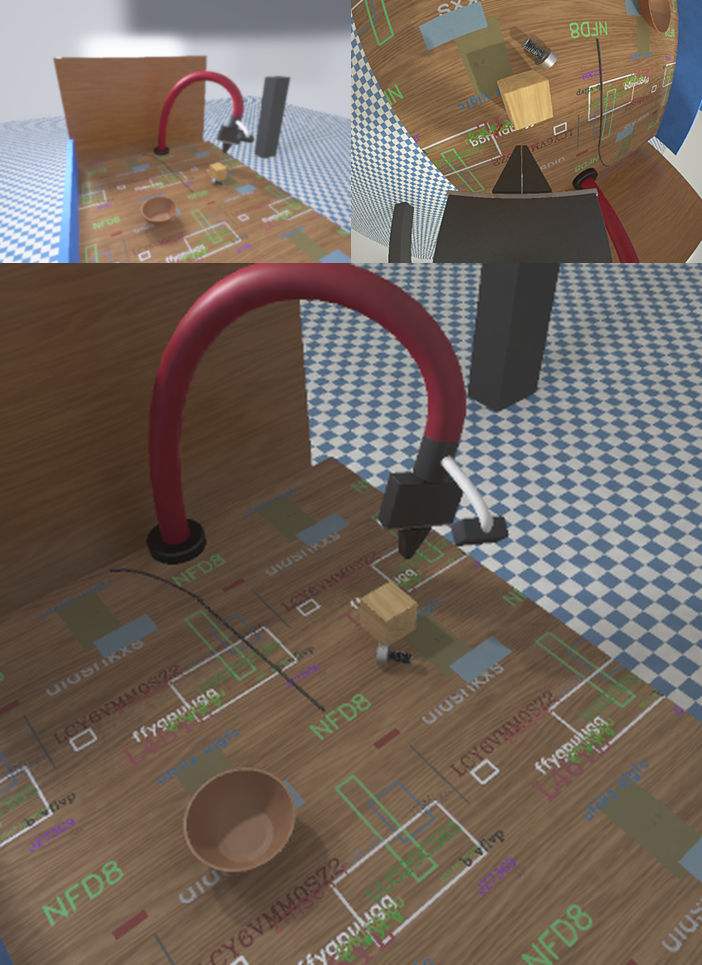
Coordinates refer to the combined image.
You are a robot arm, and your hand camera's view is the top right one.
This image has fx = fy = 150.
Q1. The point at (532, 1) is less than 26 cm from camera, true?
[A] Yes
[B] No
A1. [A] Yes

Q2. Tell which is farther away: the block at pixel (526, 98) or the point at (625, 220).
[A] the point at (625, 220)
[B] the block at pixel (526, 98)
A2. [A] the point at (625, 220)

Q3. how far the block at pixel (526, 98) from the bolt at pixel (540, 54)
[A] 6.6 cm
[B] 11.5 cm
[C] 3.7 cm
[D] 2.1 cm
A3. [A] 6.6 cm

